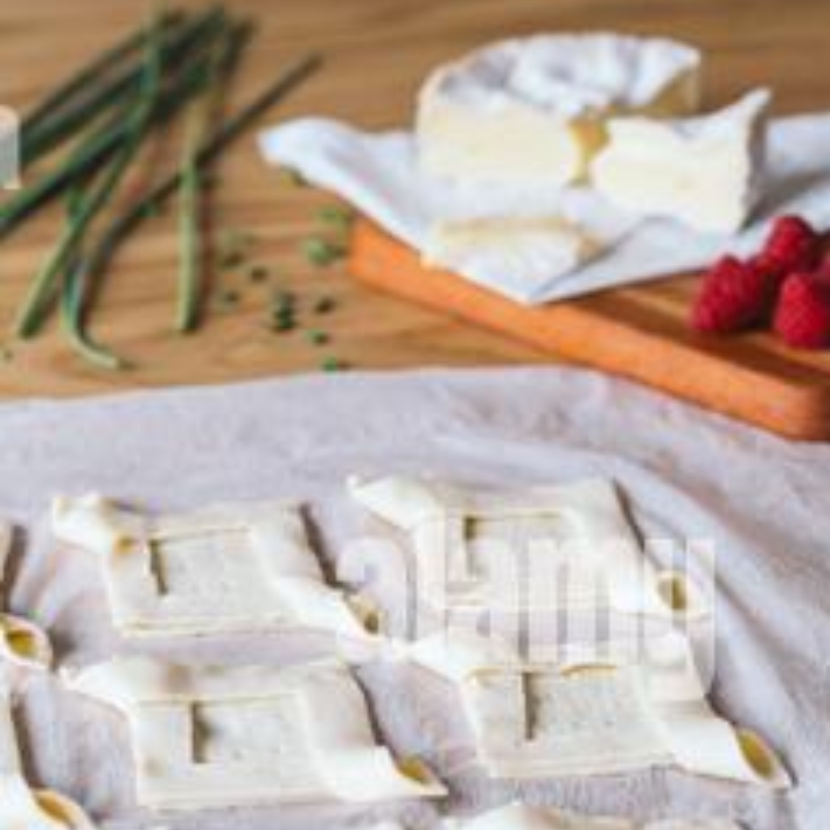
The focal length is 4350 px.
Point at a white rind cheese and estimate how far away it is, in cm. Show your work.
Pixel: (548, 103)
Edges: (418, 138), (698, 61)
Size in pixels = sqrt((698 - 418)**2 + (138 - 61)**2) = 290 px
Real size ~ 10.3 cm
Depth = focal length * real size / size in pixels = 4350 * 10.3 / 290 = 154.5 cm
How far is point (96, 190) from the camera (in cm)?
158.3
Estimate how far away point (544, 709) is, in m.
1.28
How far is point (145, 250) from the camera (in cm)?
156.0
